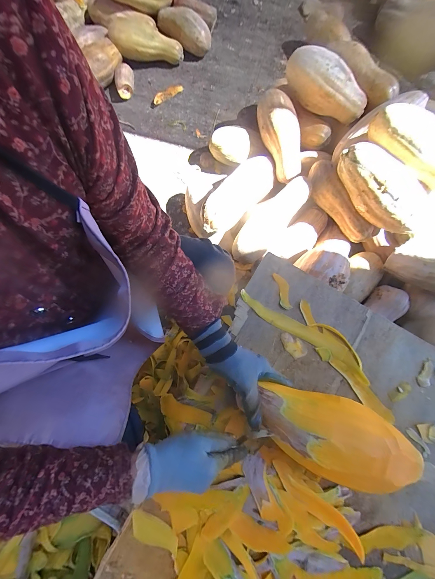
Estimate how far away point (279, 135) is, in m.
0.720
